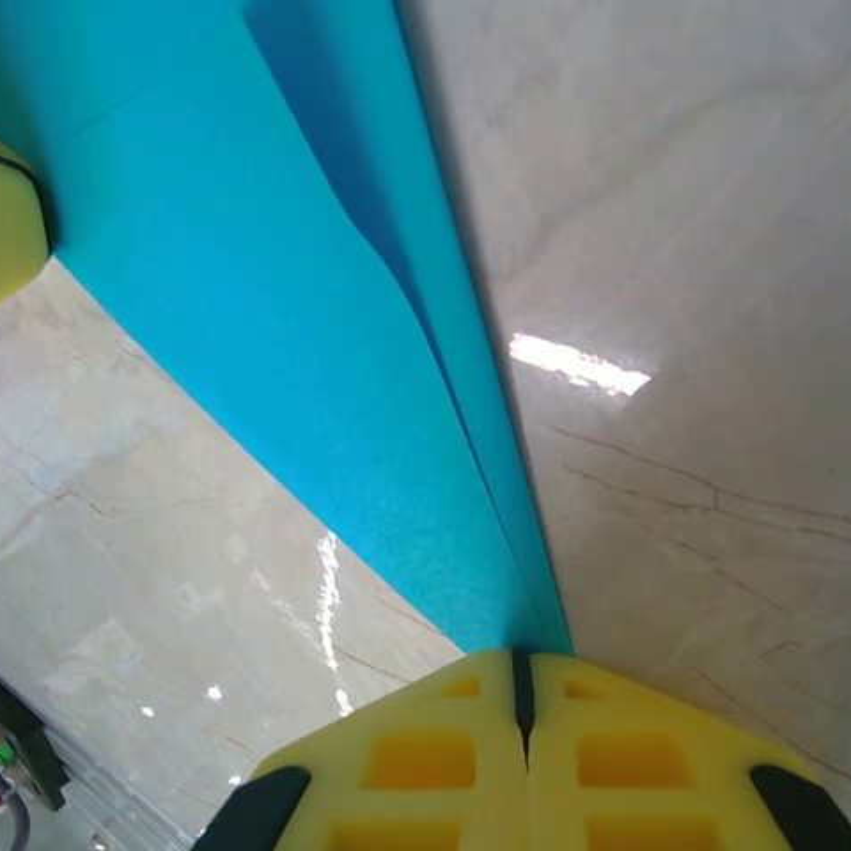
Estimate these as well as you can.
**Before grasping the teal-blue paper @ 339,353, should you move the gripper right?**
no

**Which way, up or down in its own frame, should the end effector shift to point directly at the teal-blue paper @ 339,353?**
Move up.

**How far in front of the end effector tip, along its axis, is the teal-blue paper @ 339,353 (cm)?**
About 0.9 cm, forward only.

